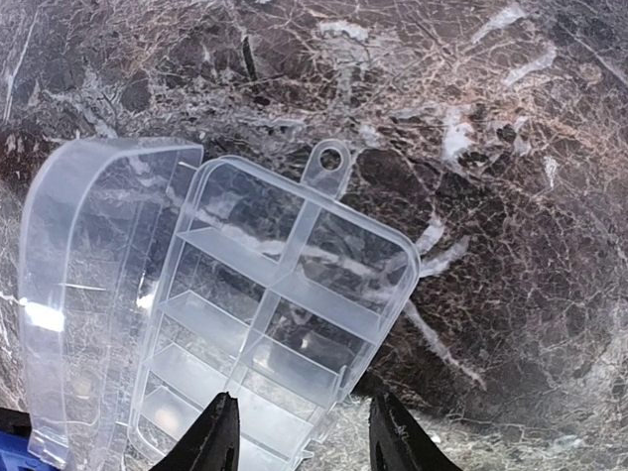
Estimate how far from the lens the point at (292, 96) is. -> 0.10 metres
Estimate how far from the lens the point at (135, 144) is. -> 0.11 metres
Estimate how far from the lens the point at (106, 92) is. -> 0.11 metres
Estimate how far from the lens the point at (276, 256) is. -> 0.11 metres
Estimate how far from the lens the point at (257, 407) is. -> 0.11 metres
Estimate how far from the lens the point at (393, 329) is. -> 0.10 metres
